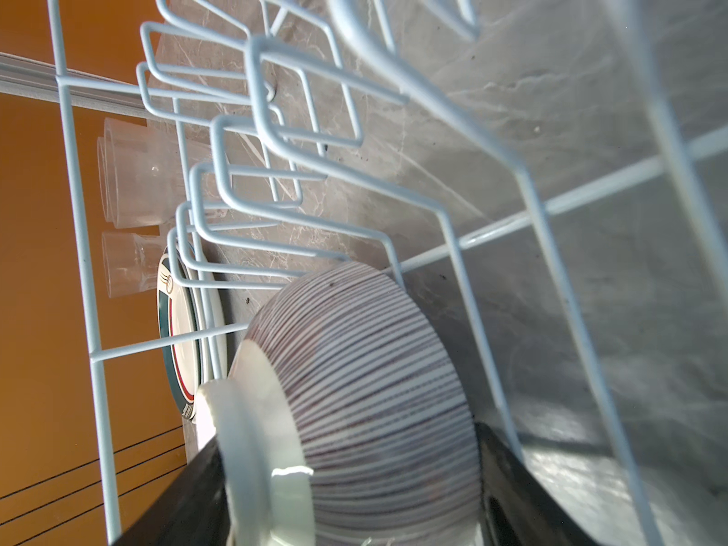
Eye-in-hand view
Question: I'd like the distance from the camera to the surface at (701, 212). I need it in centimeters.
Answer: 7.6 cm.

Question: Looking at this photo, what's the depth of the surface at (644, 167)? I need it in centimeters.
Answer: 8.2 cm.

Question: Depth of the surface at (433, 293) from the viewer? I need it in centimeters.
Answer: 13.5 cm.

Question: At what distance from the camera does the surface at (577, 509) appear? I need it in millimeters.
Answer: 103 mm.

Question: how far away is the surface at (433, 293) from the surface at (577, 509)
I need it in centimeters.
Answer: 8.1 cm.

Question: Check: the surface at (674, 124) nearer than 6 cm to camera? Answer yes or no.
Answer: No.

